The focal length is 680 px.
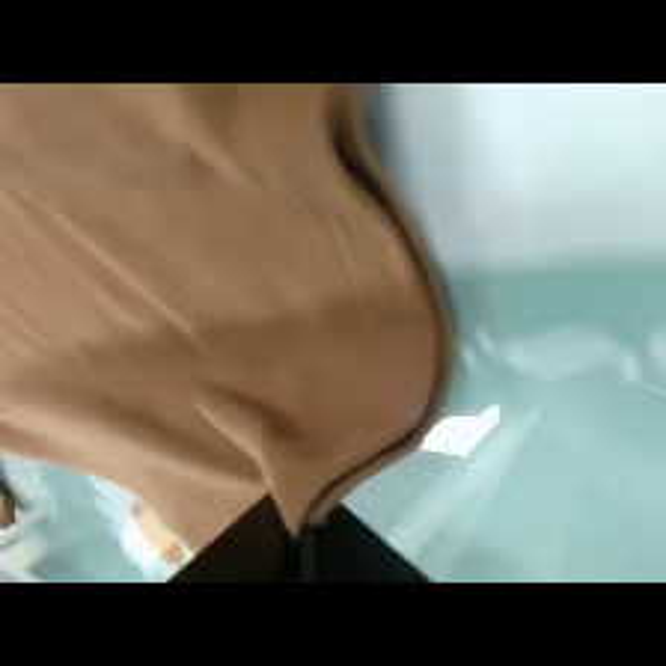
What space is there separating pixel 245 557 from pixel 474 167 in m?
0.093

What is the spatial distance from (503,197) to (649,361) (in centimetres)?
4.4

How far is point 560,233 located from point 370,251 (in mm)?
48

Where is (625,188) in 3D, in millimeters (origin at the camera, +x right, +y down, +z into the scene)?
(61, -33, 124)

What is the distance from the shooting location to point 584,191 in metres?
0.129

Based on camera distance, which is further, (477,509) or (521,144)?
(477,509)

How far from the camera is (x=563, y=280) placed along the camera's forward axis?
5.57 inches

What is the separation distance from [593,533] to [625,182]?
0.297 feet

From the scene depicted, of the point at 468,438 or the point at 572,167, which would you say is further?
the point at 468,438

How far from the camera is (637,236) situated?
12.7cm

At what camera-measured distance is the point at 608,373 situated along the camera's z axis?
0.479 feet

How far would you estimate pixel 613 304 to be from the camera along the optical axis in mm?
137

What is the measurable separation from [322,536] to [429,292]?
0.063m

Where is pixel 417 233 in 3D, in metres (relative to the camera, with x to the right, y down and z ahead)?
(0.030, -0.032, 0.159)

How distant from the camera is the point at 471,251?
152 mm

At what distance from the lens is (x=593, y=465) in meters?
0.161

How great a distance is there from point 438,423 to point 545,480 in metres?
0.031

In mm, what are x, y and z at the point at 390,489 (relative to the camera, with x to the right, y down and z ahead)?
(32, 38, 217)

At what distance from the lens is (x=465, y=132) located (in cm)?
13.8

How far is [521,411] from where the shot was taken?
16.7 cm
